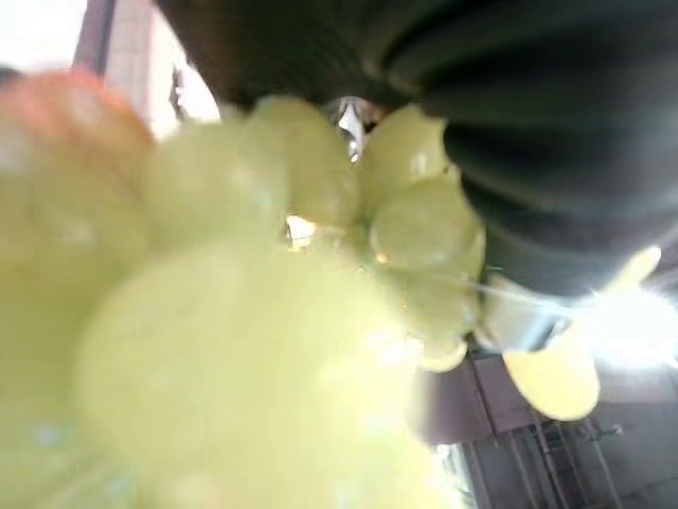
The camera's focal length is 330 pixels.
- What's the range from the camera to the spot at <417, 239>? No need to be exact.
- 8 cm from the camera.
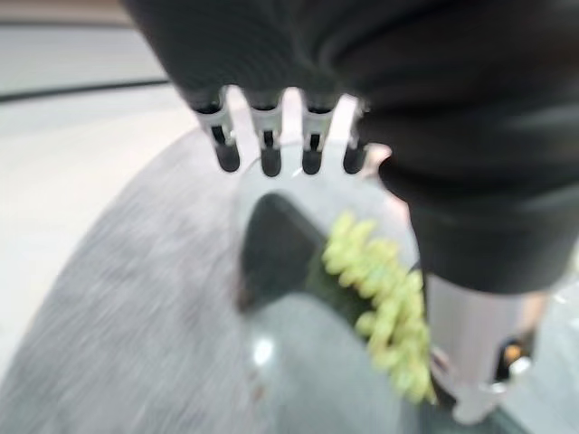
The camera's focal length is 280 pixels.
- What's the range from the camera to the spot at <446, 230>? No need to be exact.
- 7 cm from the camera.
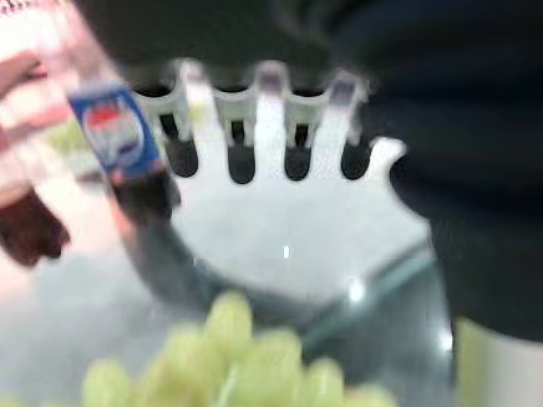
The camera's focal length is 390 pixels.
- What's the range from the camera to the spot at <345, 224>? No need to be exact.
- 35 cm from the camera.
